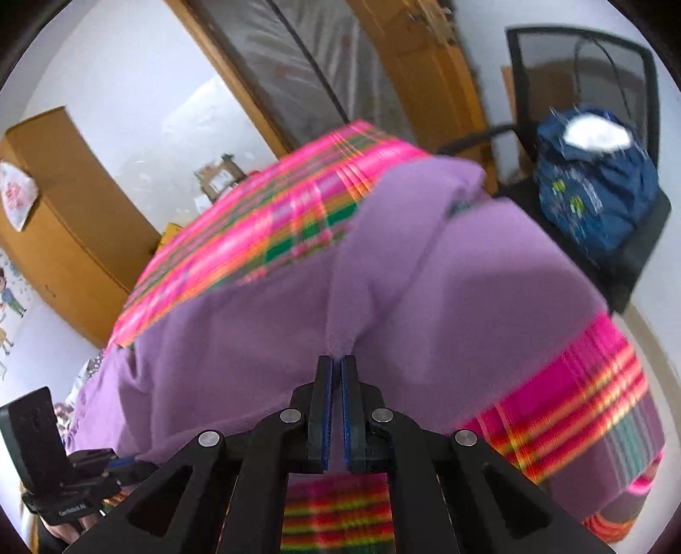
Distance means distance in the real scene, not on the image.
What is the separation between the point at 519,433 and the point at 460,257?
10.5 centimetres

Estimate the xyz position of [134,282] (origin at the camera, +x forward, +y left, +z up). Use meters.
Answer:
(1.141, 1.137, -0.007)

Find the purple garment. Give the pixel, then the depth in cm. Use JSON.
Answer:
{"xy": [426, 299], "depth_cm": 14.2}

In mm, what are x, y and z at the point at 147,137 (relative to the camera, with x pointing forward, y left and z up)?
(1076, 1114, 836)

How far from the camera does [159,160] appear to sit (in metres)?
1.190

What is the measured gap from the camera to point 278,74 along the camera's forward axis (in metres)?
1.232

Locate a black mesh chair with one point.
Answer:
[590,75]

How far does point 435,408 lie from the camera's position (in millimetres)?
102

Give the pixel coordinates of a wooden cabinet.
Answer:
(61, 204)

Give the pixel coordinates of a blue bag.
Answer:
(598,200)

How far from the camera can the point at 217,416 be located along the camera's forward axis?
0.145 meters

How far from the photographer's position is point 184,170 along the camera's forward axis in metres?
1.270

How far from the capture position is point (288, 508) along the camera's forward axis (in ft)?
0.314

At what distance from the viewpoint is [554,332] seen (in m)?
0.096

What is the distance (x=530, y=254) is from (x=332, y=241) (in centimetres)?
16.6

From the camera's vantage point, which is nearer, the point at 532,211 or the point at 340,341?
the point at 340,341

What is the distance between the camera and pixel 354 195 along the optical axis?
286 mm

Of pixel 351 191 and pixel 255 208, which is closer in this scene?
pixel 351 191

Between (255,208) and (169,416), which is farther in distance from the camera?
(255,208)

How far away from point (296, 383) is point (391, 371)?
0.177 ft

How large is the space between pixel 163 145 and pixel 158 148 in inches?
1.65
